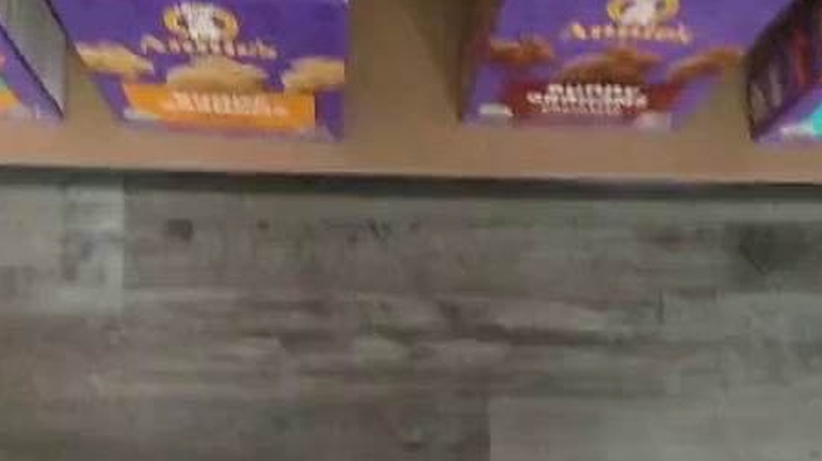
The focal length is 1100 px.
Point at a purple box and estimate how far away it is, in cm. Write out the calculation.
Position in the image: (205, 17)
Edges: (63, 23), (346, 23)
Size in pixels = 346 - 63 = 283 px
True size ≈ 13.6 cm
Depth = focal length * true size / size in pixels = 1100 * 13.6 / 283 = 52.9 cm
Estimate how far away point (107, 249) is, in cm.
74.3
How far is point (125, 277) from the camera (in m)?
0.742
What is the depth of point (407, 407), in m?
0.748
